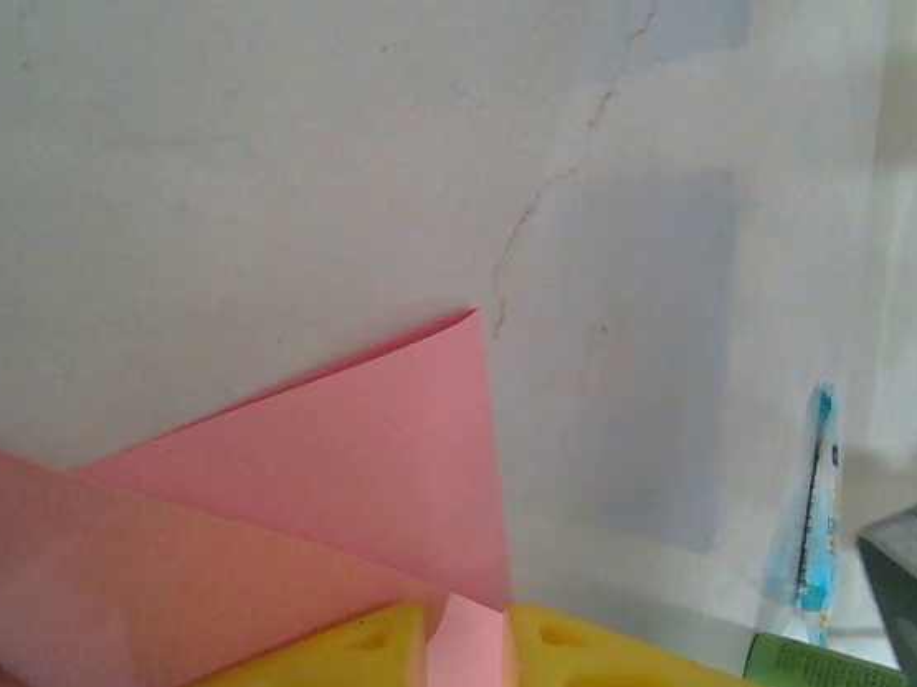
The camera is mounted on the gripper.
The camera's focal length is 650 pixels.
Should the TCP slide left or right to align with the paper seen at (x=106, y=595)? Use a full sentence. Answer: Relative to the end effector, the paper seen at (x=106, y=595) falls on the left.
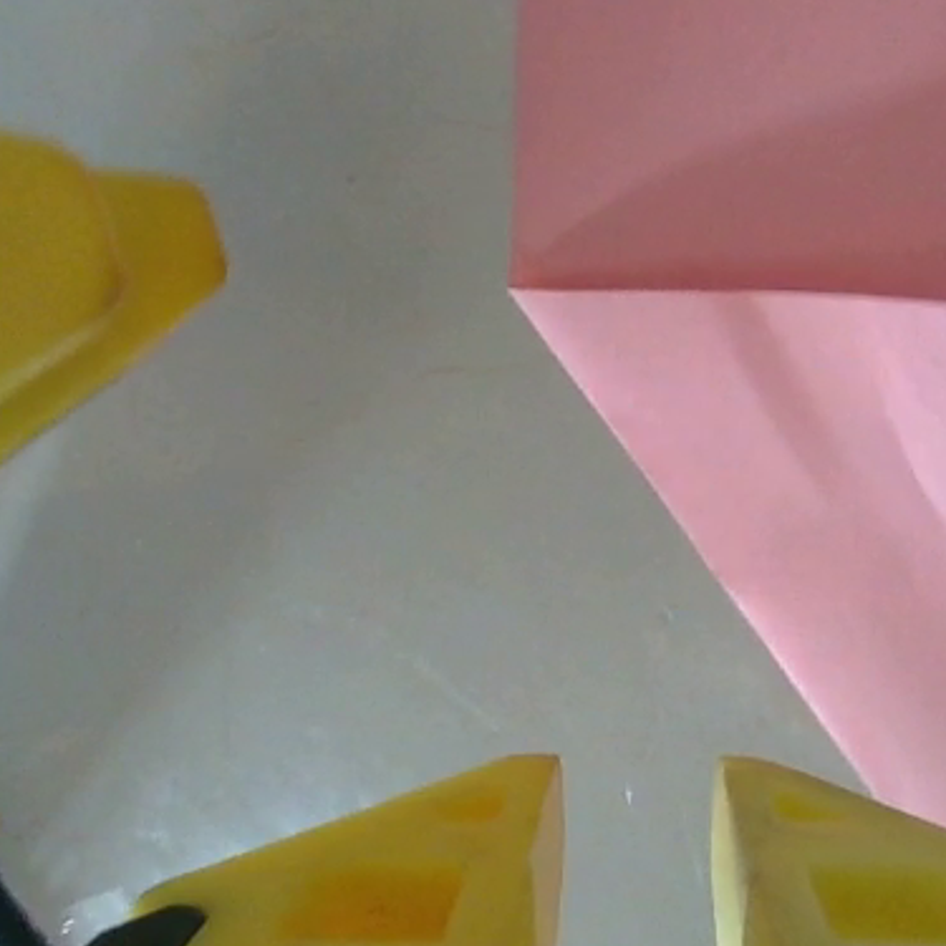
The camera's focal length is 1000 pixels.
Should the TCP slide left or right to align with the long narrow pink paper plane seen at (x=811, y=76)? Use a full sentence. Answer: Relative to the end effector, the long narrow pink paper plane seen at (x=811, y=76) falls on the right.
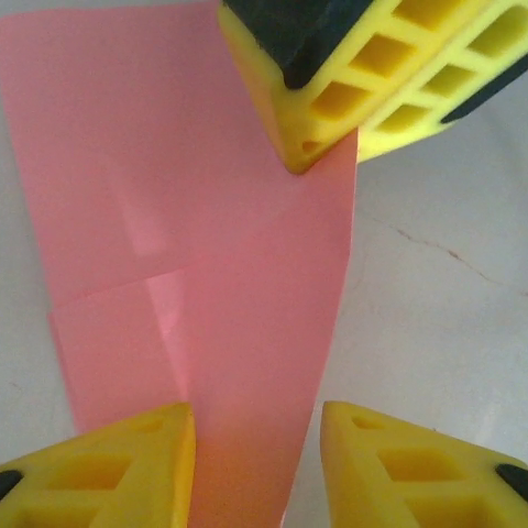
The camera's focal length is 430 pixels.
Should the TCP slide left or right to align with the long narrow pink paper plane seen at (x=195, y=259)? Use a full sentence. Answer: Relative to the end effector, the long narrow pink paper plane seen at (x=195, y=259) falls on the left.
